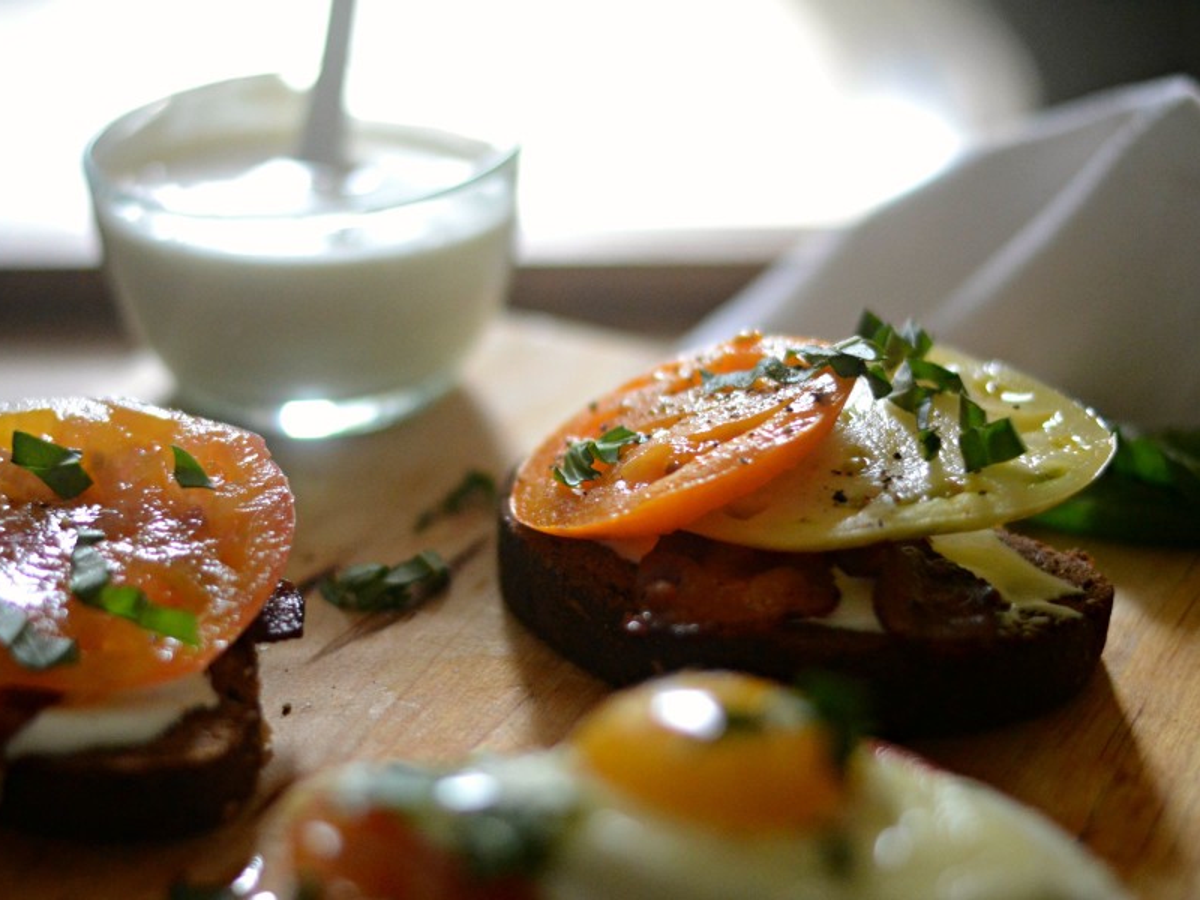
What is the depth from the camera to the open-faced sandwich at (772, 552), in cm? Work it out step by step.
Edges: (515, 473), (1116, 592)
Real size across the line of sight ≈ 12.2 cm
Size in the image = √((1116 − 515)² + (592 − 473)²) = 613 px
Focal length ≈ 2810 px
Distance from the camera = focal length × real size / size in the image = 2810 × 12.2 / 613 = 55.9 cm
